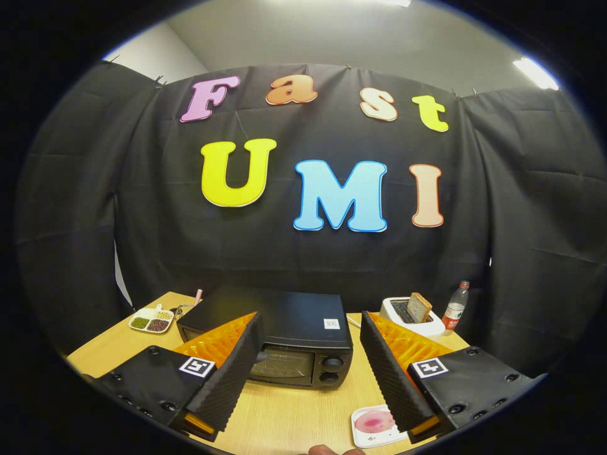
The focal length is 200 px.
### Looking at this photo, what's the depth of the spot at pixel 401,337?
Roughly 3.6 inches

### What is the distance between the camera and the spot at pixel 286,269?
Roughly 29.4 inches

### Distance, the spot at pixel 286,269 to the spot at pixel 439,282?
Roughly 26.4 inches

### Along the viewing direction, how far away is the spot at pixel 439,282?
Roughly 28.3 inches

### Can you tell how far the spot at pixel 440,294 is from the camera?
Roughly 28.3 inches

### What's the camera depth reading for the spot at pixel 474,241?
Roughly 27.0 inches

